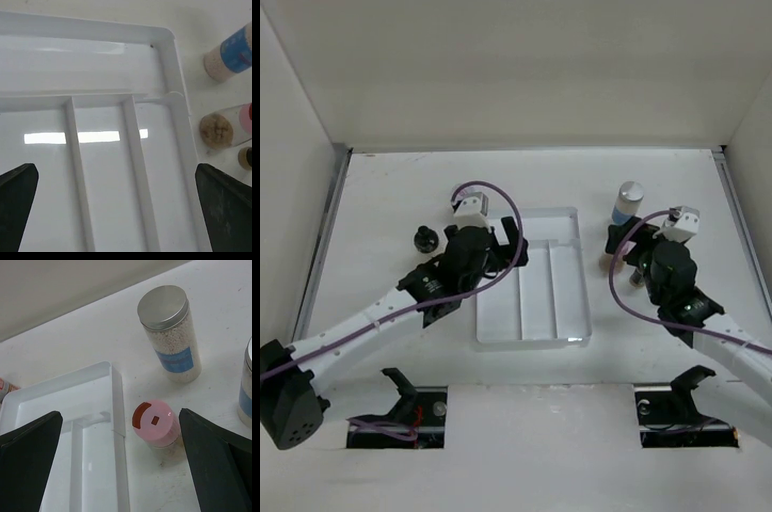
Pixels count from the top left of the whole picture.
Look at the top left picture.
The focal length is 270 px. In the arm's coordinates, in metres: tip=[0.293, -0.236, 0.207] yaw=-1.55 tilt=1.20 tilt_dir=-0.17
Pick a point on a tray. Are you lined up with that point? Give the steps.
Tray: at (74, 46)
Where the gripper would land if it went straight down: (50, 194)
Error right in the image: about 0.016 m
Error up in the image: about 0.200 m
Image right, in the arm's axes = (cos(yaw), sin(yaw)) = (cos(-1.55), sin(-1.55)) = (0.021, -1.000)
Image up, in the arm's axes = (-sin(yaw), cos(yaw)) = (1.000, 0.021)
Move = error right * image right + error up * image up = 0.016 * (0.021, -1.000) + 0.200 * (1.000, 0.021) = (0.200, -0.012) m
New position = tip + move = (0.293, -0.236) + (0.200, -0.012) = (0.493, -0.248) m
Length of the move = sqrt(0.200^2 + (-0.012)^2) = 0.200 m
Lined up (within 0.02 m)? 0.200 >= 0.02, so no
